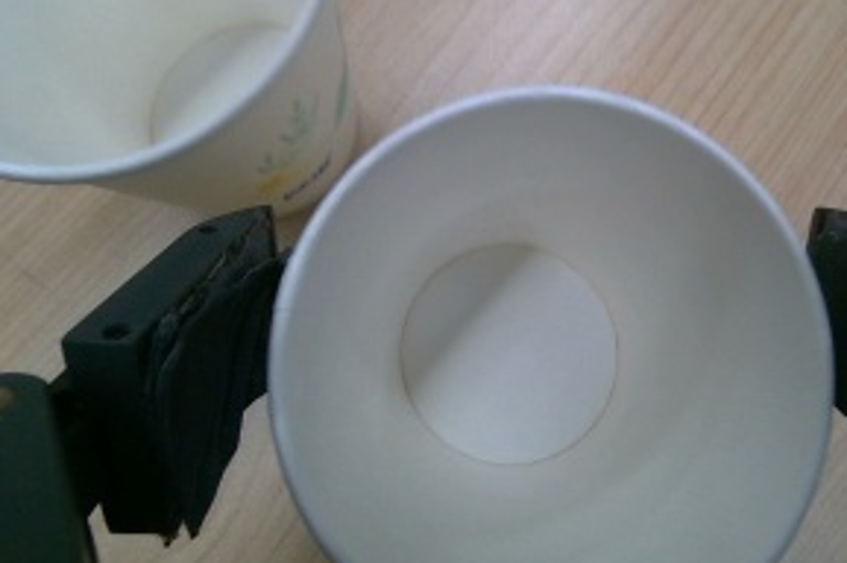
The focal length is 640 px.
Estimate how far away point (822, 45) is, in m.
0.172
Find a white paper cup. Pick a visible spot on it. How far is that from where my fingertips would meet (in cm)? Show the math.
Where the fingertips would meet: pixel (532, 268), depth ≈ 11.2 cm
White paper cup: pixel (549, 391), depth ≈ 15.5 cm
Forward = object depth - fingertip depth = 15.5 - 11.2 = 4.3 cm
Right of the fingertips ≈ 0.8 cm
Down from the fingertips ≈ 3.3 cm
Distance = √(forward² + right² + down²) = √(4.3² + 0.8² + 3.3²) = 5.5 cm
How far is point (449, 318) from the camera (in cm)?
15.8
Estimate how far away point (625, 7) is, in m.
0.174
